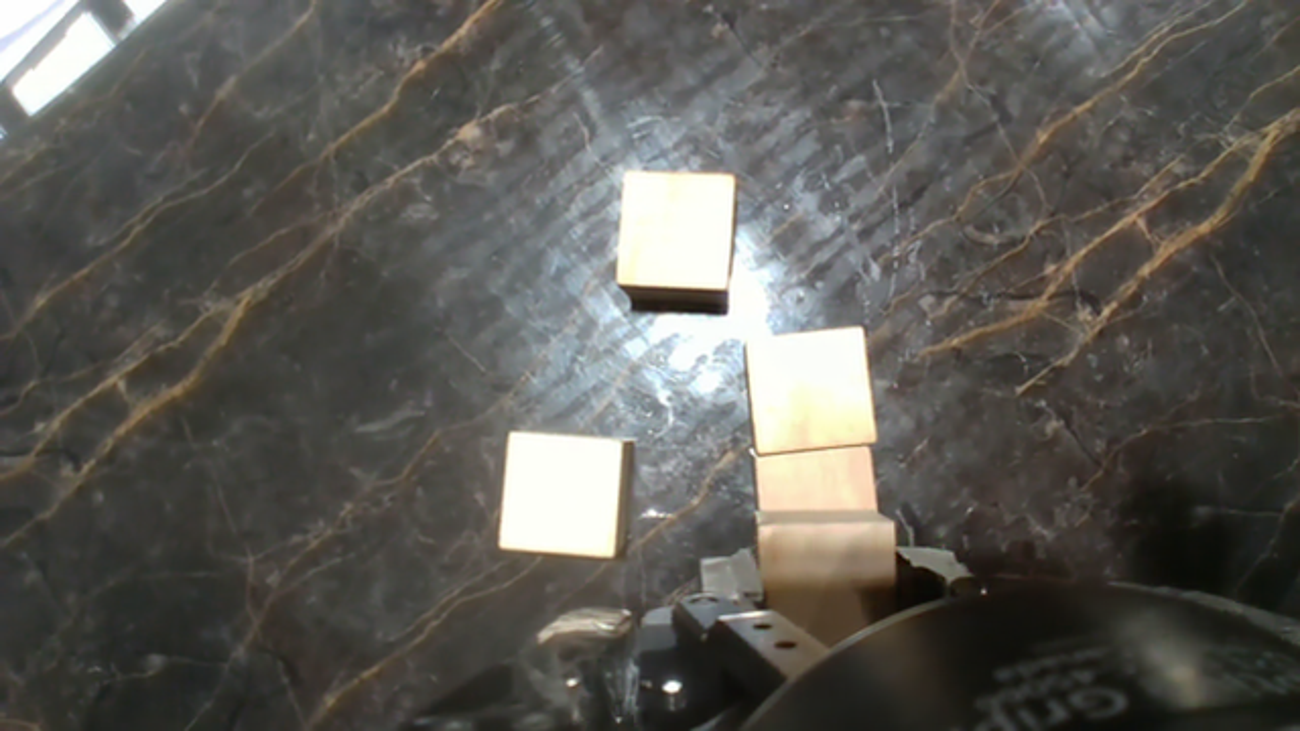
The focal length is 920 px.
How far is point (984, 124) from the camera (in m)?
0.262
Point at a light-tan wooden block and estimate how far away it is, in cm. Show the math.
Location: (565, 470)
Edge pixels: (505, 489), (620, 499)
Size in the image = √((620 - 505)² + (499 - 489)²) = 115 px
Real size ≈ 3.0 cm
Depth = focal length · real size / size in the image = 920 · 3.0 / 115 = 24.0 cm
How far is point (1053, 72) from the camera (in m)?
0.261
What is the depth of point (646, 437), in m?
0.263
